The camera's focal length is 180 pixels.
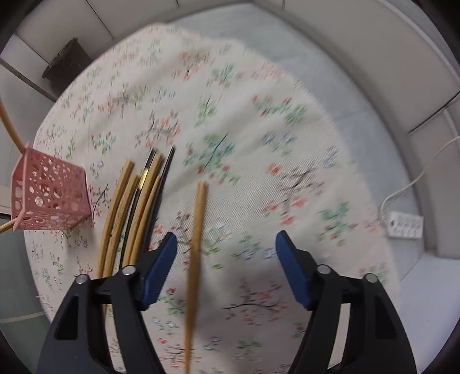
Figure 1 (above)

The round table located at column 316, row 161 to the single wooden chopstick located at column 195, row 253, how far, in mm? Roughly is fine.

136 mm

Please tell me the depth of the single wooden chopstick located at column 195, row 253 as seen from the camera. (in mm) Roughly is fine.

146 mm

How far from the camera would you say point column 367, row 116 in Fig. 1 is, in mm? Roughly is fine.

408 mm

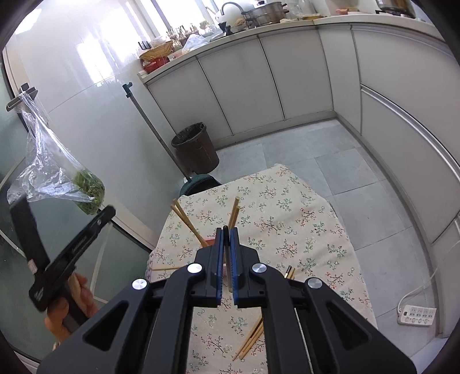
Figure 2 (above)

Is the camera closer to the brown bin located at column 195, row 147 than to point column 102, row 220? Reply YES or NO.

NO

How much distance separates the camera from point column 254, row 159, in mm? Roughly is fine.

1148 mm

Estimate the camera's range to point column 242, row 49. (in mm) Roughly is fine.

818 mm

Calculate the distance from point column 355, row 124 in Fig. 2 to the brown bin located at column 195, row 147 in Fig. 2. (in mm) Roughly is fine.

1017 mm

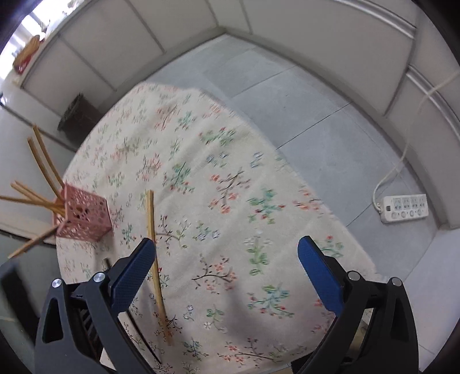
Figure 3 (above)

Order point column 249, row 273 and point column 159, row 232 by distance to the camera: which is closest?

Point column 249, row 273

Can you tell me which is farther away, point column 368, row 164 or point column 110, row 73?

Point column 110, row 73

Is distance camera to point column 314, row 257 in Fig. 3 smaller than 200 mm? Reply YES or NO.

YES

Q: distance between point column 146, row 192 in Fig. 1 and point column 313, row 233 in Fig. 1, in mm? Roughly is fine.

156 mm

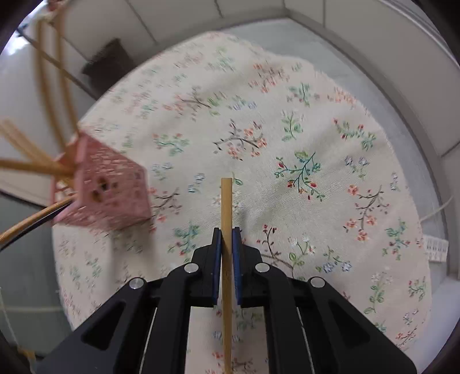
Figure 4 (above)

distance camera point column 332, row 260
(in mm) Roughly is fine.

128 mm

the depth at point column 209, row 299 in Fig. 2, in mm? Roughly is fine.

69 mm

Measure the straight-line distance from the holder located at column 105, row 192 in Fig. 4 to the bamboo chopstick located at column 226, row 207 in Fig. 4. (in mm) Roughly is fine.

106 mm

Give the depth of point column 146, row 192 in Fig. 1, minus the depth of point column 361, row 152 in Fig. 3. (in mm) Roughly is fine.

-262 mm

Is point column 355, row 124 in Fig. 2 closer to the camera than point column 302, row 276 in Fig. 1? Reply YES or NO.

NO

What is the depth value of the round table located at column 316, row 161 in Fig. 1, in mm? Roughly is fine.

146 mm

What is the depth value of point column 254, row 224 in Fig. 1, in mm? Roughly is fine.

145 mm

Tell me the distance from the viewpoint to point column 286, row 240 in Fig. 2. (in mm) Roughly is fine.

436 mm

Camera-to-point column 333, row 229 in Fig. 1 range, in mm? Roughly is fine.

133 mm

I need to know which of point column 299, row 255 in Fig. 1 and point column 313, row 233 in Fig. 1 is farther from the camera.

Point column 313, row 233 in Fig. 1

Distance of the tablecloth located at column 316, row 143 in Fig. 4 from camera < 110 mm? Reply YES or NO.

NO

